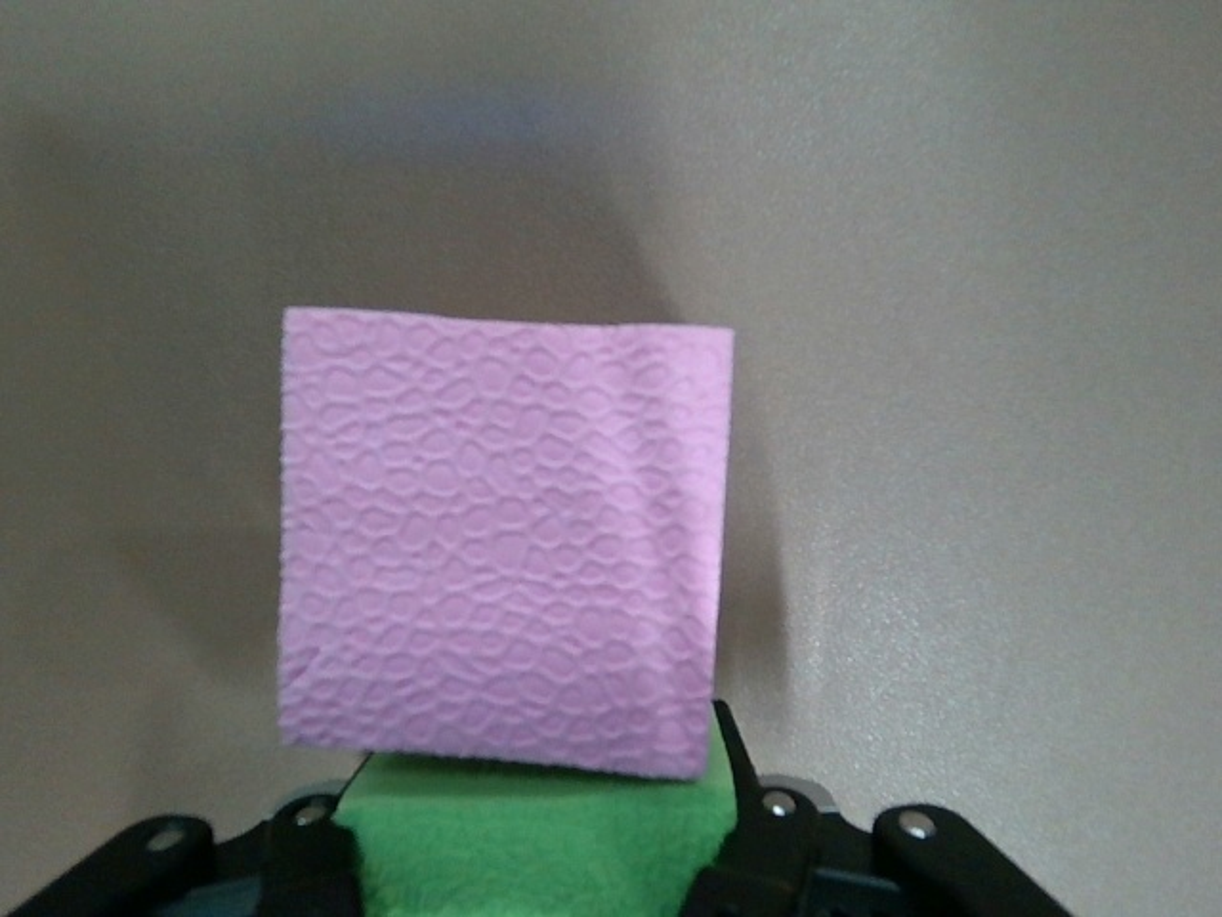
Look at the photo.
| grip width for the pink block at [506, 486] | 6 cm |
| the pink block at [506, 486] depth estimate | 10 cm |
